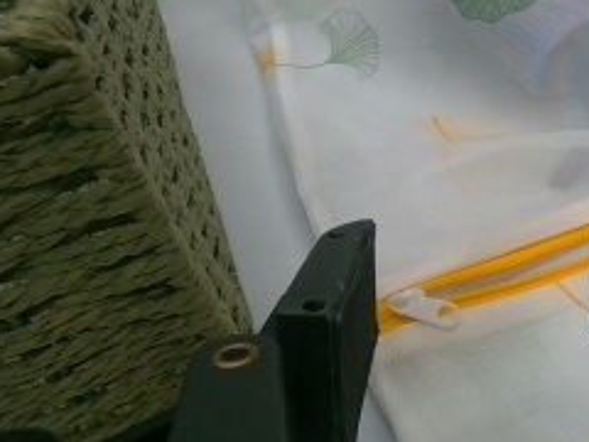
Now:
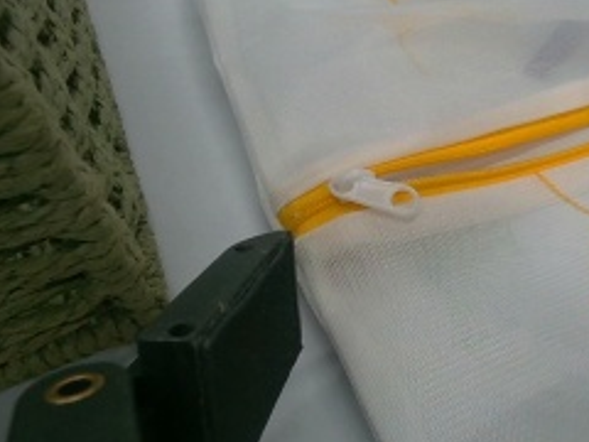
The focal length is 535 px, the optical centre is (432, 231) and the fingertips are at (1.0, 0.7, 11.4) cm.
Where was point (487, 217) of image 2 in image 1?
[515, 321]
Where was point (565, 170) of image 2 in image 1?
[580, 278]
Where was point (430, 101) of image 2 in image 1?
[470, 222]
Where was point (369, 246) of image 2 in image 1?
[421, 350]
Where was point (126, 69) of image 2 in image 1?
[228, 196]
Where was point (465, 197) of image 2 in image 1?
[497, 306]
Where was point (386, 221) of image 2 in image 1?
[433, 330]
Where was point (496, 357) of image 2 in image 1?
[521, 440]
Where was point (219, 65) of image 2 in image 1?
[302, 193]
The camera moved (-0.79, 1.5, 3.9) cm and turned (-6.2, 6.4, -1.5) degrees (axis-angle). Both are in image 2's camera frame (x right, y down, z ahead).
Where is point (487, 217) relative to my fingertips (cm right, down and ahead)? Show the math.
Same point in image 1: (515, 321)
Lens distortion: small
Without the rotation = (515, 321) rotated by (6.2, -6.4, 1.5) degrees = (452, 263)
Parallax in y = 263 - 217 = 46 px
Pixels from centre = 263 - 231 = 32 px
Depth = (focal length * move down - pixels from centre * move ahead) / parallax = (535 * 1.5 - 32 * 3.9) / 46 = (802.5 - 124.8) / 46 = 677.7 / 46 = 14.7 cm
Right of the camera = (x - centre x) * depth / focal length = (487 - 432) * 14.7 / 535 = 1.5 cm
Down from the camera = (y - centre y) * depth / focal length = (217 - 231) * 14.7 / 535 = -0.4 cm
Offset = (right, down, depth) - fingertips = (1.5, -0.4, 14.7) - (1.0, 0.7, 11.4) = (0.5, -1.1, 3.3) cm
Between the fingers? no
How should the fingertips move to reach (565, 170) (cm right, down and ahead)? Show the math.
Same point in image 1: (580, 278)
Lens distortion: small
Without the rotation = (580, 278) rotated by (6.2, -6.4, 1.5) degrees = (516, 222)
Parallax in y = 222 - 170 = 52 px
Pixels from centre = 222 - 231 = -9 px
Depth = (focal length * move down - pixels from centre * move ahead) / parallax = (535 * 1.5 - (-9) * 3.9) / 52 = (802.5 - (-35.1)) / 52 = 837.6 / 52 = 16.1 cm
Right of the camera = (x - centre x) * depth / focal length = (565 - 432) * 16.1 / 535 = 4.0 cm
Down from the camera = (y - centre y) * depth / focal length = (170 - 231) * 16.1 / 535 = -1.8 cm
Offset = (right, down, depth) - fingertips = (4.0, -1.8, 16.1) - (1.0, 0.7, 11.4) = (3.0, -2.5, 4.7) cm
Between the fingers? no
